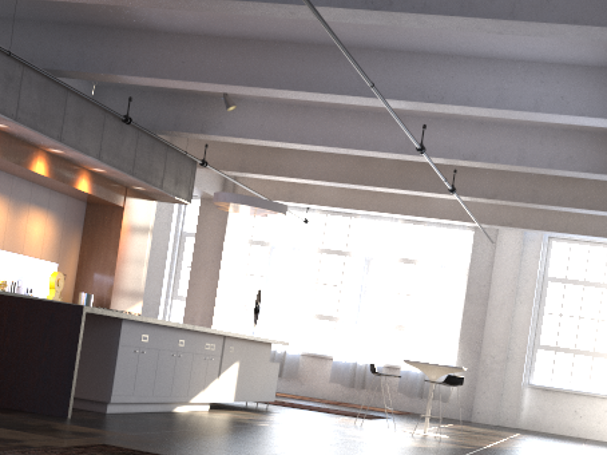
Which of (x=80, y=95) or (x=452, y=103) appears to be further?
(x=80, y=95)

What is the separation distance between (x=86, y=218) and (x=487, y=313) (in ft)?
30.7

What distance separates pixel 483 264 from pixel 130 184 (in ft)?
30.6

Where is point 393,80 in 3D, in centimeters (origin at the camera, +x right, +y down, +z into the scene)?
(91, -146, 1207)

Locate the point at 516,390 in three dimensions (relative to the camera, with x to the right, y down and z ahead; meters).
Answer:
(4.10, 3.11, 22.48)

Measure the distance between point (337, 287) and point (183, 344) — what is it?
11.2 meters

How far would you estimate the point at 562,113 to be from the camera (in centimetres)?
1160

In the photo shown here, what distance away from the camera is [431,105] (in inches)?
473

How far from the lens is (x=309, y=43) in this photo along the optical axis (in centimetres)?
1235

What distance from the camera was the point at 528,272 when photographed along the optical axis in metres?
22.7

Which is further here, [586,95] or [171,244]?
[171,244]

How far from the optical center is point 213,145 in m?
18.7

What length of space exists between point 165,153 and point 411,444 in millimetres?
5516

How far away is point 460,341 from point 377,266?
2.22 metres

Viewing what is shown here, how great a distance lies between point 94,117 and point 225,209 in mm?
3156

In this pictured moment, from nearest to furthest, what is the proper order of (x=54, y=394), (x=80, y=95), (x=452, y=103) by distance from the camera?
(x=54, y=394)
(x=452, y=103)
(x=80, y=95)

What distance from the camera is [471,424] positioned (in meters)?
21.0

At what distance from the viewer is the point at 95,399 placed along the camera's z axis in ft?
36.5

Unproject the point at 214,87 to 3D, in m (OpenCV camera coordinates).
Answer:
(-0.94, -1.46, 12.73)

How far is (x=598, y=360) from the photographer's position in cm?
2246

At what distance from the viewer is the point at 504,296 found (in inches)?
892

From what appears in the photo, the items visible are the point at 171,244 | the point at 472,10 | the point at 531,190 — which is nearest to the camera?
the point at 472,10

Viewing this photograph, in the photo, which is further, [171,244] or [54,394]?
[171,244]
